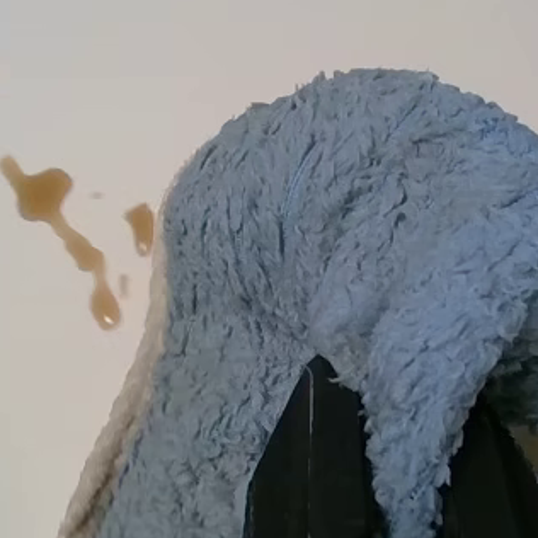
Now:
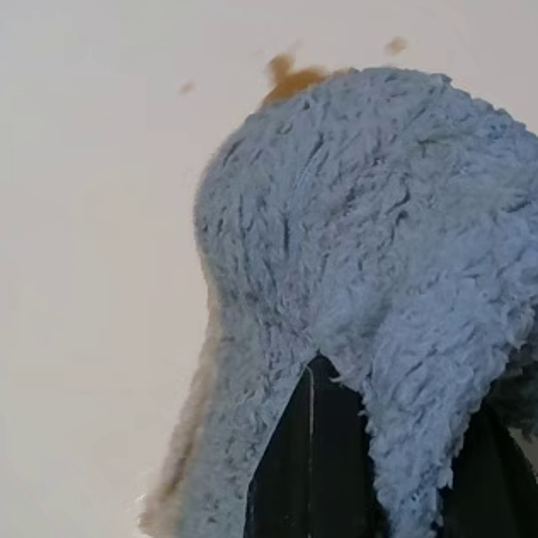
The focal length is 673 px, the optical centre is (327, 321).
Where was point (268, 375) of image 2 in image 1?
moved
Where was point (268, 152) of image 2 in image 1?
moved
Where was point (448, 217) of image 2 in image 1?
moved
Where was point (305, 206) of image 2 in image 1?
moved
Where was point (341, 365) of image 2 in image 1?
moved
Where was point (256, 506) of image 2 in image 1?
on the gripper
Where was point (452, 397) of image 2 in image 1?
moved
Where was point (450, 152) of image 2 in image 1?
moved
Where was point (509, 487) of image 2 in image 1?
on the gripper
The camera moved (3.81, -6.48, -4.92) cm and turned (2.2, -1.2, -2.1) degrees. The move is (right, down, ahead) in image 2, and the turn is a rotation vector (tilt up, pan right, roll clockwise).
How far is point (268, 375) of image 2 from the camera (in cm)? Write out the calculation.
Same point in image 1: it moved, so can't triangulate
Depth by eye ≈ 12.6 cm
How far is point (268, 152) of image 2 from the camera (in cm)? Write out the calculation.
Same point in image 1: it moved, so can't triangulate
Depth by eye ≈ 12.6 cm
